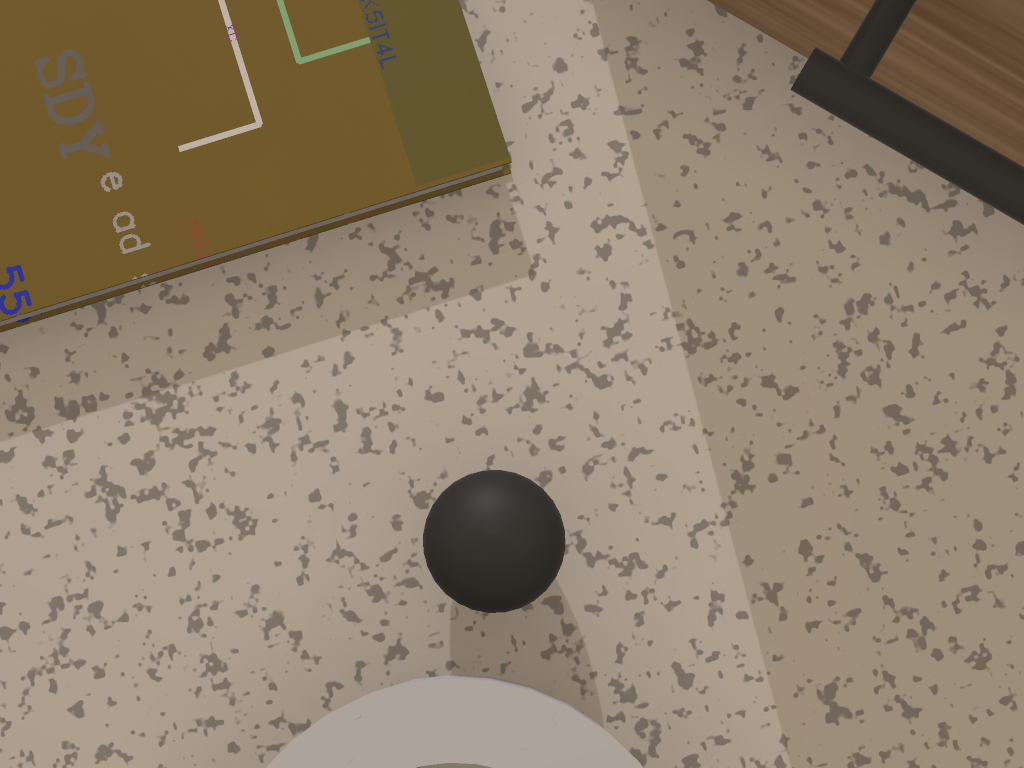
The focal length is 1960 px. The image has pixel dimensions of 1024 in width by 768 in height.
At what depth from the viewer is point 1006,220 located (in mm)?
521

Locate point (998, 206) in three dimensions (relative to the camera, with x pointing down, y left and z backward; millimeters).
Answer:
(-39, -107, -431)

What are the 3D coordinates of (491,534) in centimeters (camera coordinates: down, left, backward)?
(3.6, 0.5, -47.4)

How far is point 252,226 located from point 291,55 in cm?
4.7

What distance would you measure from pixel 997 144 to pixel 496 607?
174mm

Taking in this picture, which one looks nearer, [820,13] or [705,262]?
[820,13]

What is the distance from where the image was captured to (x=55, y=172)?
508 mm

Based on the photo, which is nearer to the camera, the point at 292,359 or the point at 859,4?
the point at 859,4

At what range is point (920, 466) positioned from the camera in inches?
20.17

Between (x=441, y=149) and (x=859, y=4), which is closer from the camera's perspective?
(x=859, y=4)

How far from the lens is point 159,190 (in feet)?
1.666

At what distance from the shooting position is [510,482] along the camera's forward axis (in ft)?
1.584

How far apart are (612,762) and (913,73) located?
7.29 inches

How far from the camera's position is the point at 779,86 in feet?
1.724

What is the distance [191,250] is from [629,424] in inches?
4.82

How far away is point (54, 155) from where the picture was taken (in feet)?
1.670

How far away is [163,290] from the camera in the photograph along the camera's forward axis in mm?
518
